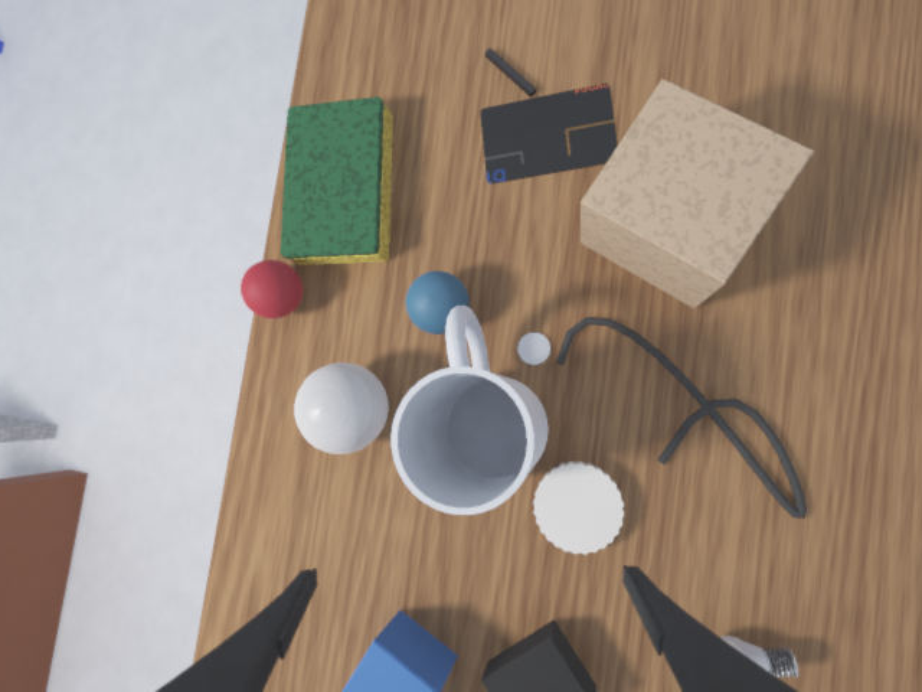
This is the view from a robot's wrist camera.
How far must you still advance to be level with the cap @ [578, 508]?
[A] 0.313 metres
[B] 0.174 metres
B
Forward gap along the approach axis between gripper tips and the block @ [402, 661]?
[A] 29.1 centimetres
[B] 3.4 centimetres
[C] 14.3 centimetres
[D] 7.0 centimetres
C
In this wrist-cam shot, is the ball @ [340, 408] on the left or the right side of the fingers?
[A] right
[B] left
B
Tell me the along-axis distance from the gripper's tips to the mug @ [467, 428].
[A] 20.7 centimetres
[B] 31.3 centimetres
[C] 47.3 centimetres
A
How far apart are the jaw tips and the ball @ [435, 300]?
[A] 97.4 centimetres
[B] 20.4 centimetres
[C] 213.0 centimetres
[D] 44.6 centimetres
B
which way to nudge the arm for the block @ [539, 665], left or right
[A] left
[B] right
B
